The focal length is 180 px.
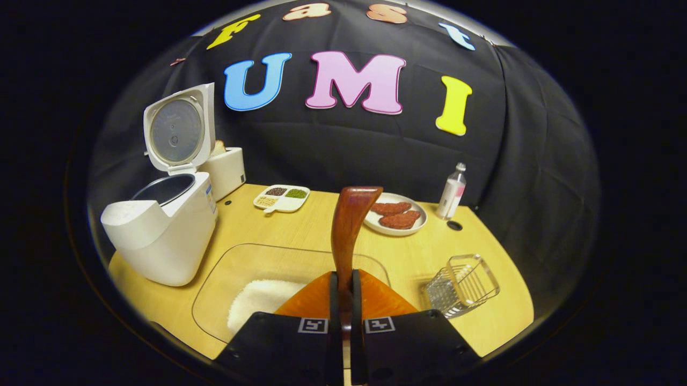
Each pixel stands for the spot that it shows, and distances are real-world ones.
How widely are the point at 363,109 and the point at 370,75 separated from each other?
0.159 m

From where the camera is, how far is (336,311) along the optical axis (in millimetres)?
77

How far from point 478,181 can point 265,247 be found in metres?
0.882

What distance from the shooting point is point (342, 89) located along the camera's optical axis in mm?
510

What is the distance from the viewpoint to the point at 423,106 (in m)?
0.519

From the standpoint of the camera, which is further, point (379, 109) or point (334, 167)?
point (334, 167)

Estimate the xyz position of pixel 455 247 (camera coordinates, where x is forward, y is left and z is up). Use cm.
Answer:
(33.9, -26.6, -14.2)

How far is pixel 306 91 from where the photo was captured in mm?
518

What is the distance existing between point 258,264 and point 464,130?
0.848 metres

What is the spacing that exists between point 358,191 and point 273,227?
360 mm

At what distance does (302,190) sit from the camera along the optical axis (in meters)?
0.576

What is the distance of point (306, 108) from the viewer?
550 millimetres

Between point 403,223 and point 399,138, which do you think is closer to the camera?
point 403,223

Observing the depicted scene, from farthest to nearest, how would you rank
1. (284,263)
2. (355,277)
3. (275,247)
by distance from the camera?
1. (275,247)
2. (284,263)
3. (355,277)

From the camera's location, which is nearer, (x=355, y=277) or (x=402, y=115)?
(x=355, y=277)

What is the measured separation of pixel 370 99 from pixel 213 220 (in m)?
0.639

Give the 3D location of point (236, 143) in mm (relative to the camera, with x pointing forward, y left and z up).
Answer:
(611, 468, 255)

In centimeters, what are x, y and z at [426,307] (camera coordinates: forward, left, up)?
(20.0, -13.2, -20.4)

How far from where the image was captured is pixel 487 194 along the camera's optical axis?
0.652 meters

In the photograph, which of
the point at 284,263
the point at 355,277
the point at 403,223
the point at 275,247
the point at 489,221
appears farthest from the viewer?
the point at 489,221

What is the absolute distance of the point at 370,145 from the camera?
0.608 meters

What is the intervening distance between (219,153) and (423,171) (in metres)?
0.765

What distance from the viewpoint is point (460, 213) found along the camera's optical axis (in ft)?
1.618
